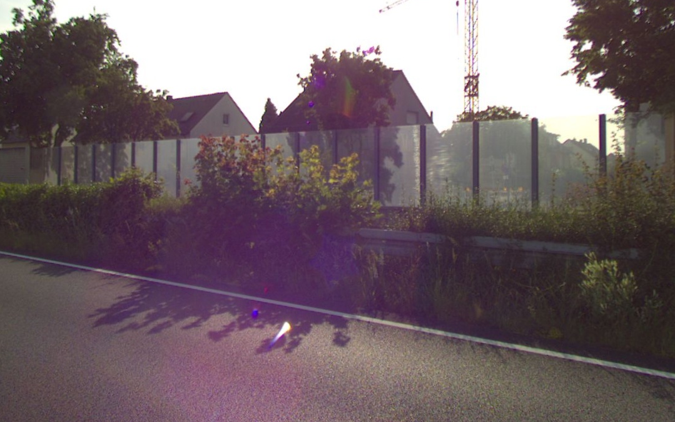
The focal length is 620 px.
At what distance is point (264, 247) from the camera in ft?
29.5

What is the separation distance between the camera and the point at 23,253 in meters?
10.8

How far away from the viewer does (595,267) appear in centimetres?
637

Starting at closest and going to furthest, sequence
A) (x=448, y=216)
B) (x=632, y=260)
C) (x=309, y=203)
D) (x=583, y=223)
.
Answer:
(x=632, y=260) → (x=583, y=223) → (x=448, y=216) → (x=309, y=203)

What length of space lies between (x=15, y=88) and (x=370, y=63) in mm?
26288

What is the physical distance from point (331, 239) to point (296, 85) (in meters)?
21.2

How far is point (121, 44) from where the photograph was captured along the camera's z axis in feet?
153

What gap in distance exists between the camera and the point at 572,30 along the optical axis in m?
19.7

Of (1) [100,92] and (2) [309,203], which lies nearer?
(2) [309,203]

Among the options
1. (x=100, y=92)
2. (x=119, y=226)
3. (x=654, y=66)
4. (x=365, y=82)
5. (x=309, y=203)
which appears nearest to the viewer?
(x=309, y=203)

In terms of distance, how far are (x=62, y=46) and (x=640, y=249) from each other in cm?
4379

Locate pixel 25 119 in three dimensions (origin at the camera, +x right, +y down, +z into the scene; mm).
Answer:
(-23521, -6647, 45002)

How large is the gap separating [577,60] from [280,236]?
1623 cm

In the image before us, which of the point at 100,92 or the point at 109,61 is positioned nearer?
the point at 100,92

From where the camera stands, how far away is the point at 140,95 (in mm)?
38527

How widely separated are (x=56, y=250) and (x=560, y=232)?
884cm

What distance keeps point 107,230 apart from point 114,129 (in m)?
33.4

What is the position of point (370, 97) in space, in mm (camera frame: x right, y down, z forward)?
(1391, -4892, 27495)

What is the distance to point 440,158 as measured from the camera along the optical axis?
53.0m

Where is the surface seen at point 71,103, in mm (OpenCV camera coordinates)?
(-16526, -6416, 37217)

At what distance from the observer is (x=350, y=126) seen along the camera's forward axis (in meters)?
27.5

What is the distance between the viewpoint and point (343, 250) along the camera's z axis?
27.0 ft

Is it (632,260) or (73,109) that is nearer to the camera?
(632,260)
